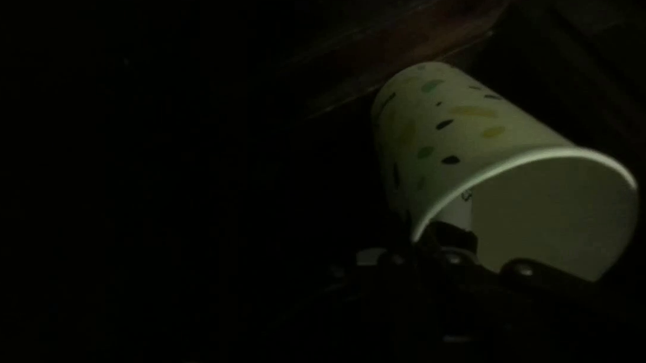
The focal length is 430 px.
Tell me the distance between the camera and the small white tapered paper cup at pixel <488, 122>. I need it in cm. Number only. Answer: 15.4
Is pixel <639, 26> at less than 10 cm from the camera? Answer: nope
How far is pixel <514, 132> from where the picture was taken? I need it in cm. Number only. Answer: 14.5
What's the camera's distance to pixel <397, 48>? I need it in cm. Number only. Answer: 22.3
